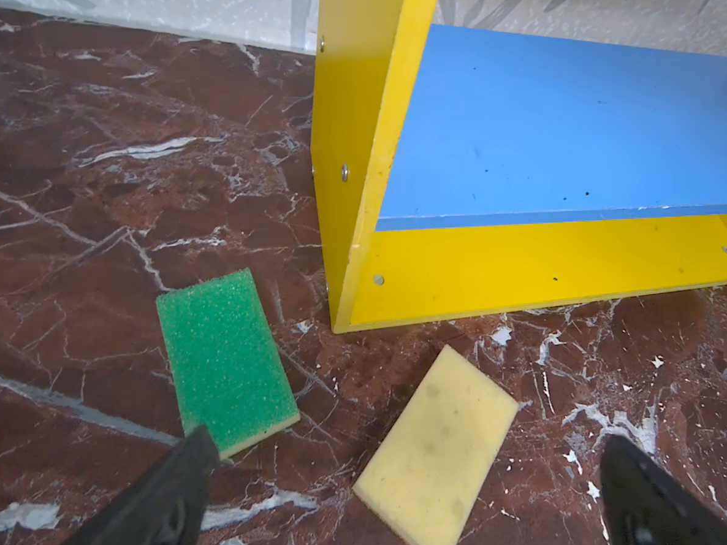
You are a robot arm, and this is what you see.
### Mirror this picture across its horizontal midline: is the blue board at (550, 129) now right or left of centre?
right

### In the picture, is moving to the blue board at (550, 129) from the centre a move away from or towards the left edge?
away from

